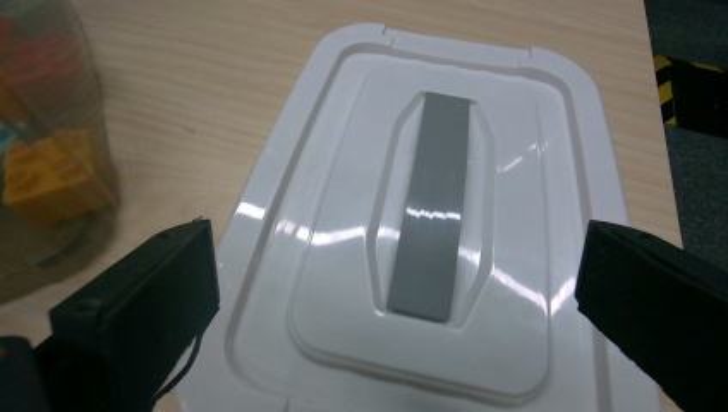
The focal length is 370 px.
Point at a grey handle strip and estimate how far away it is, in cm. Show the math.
Position in the image: (435, 206)
Opposite edges: (408, 202), (462, 212)
Size in pixels = sqrt((462 - 408)**2 + (212 - 202)**2) = 55 px
True size ~ 2.4 cm
Depth = focal length * true size / size in pixels = 370 * 2.4 / 55 = 16.1 cm
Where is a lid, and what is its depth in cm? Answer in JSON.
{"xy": [344, 129], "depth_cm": 19.5}
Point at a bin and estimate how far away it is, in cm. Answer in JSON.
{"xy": [52, 172], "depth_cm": 15.2}
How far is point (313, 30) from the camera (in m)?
0.252
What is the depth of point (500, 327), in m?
0.138
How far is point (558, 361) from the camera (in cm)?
13.5
